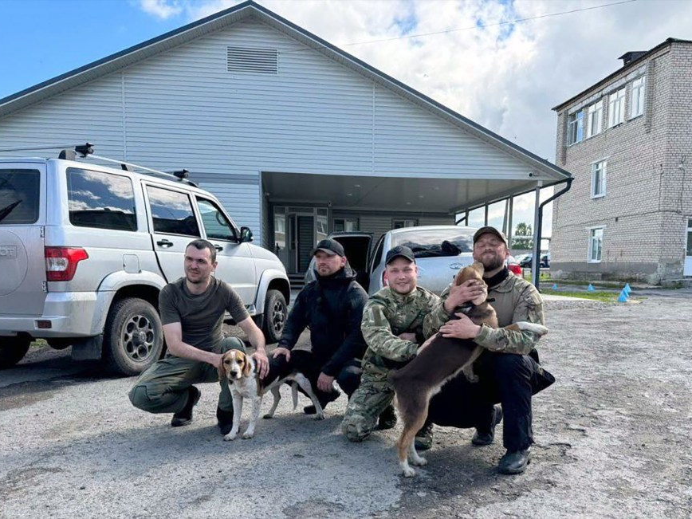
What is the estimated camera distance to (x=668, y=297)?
14.1 metres

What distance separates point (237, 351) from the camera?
3.25 meters

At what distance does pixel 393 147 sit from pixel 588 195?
56.0 ft

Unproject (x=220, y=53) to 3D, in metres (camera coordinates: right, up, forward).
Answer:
(-3.28, 5.39, 11.94)

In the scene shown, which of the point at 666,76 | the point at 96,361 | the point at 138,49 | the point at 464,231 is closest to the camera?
the point at 96,361

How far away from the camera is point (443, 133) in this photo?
40.3 ft

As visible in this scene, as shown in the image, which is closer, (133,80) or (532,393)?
(532,393)

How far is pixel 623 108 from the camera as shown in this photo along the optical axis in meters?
21.7

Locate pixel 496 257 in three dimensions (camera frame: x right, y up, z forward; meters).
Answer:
(1.04, 0.02, 3.09)

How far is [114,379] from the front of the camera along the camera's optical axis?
190 inches

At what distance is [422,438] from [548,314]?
8033mm

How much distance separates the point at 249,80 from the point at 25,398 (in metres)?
9.84

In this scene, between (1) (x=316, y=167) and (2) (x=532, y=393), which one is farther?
(1) (x=316, y=167)

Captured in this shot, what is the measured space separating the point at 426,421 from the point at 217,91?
11200 mm

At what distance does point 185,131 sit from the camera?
11875 mm

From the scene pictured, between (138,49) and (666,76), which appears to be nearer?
(138,49)

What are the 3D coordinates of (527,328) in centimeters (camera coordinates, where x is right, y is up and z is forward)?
(112, -42, 277)

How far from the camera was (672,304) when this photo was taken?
465 inches

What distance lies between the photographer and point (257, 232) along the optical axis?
1205 cm

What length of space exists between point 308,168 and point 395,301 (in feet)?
31.1

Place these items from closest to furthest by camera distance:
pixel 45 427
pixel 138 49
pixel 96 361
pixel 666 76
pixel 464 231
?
pixel 45 427 → pixel 96 361 → pixel 464 231 → pixel 138 49 → pixel 666 76

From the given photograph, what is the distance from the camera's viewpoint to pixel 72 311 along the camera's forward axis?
423 cm

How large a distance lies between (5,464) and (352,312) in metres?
2.45
